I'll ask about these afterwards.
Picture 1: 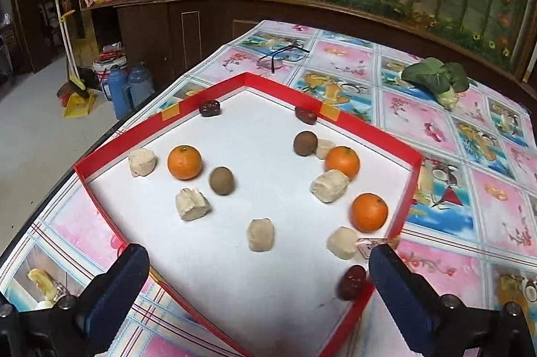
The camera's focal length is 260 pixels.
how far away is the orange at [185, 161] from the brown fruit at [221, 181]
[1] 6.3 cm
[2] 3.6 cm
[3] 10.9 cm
2
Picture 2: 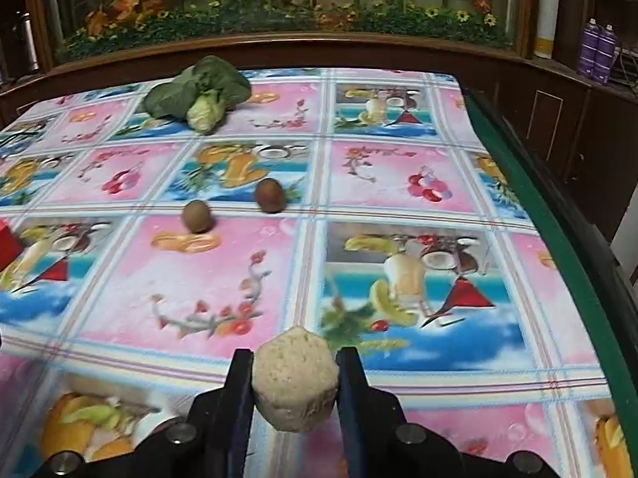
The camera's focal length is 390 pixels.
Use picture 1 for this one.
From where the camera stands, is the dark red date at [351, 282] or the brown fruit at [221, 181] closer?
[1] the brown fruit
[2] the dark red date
2
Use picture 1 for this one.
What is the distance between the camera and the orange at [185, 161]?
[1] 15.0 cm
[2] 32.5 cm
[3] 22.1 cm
3
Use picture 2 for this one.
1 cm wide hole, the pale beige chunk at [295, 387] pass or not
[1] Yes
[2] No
2
